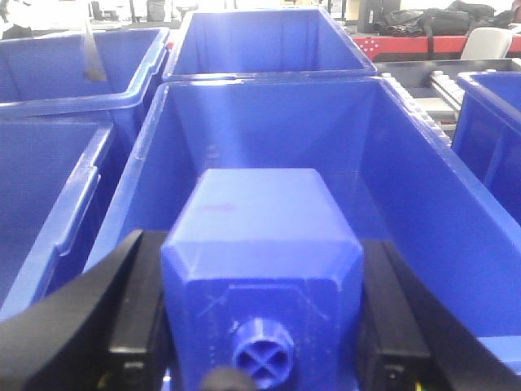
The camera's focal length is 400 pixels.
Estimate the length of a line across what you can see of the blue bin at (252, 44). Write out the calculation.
Physical span ≈ 34.2 cm
Endpoints: (174, 47), (352, 41)
Apparent span = √((352 − 174)² + (47 − 41)²) = 178 px
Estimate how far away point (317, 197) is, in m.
0.100
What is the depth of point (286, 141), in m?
0.667
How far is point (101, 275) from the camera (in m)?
0.086
